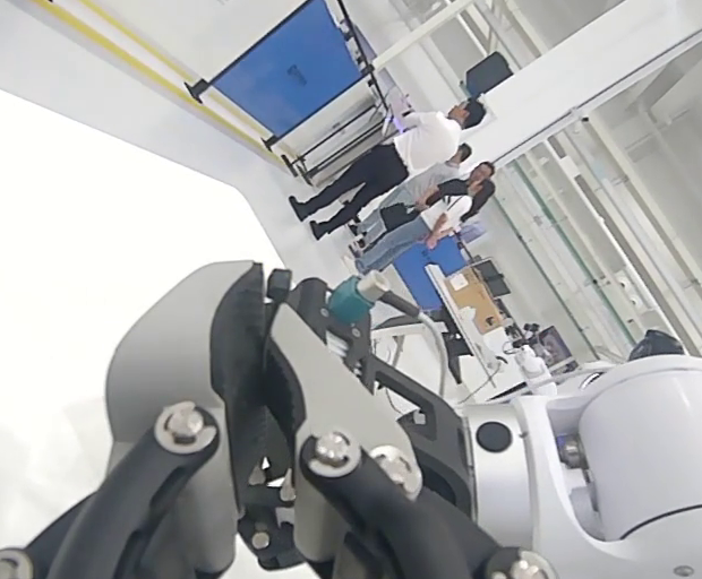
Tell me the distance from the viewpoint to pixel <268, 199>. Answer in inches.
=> 153
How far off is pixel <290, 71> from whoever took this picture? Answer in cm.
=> 390
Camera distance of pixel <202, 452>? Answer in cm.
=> 8
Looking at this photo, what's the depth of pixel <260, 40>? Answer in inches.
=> 133
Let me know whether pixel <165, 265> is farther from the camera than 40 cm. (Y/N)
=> Y.
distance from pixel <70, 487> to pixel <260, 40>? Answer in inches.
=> 140
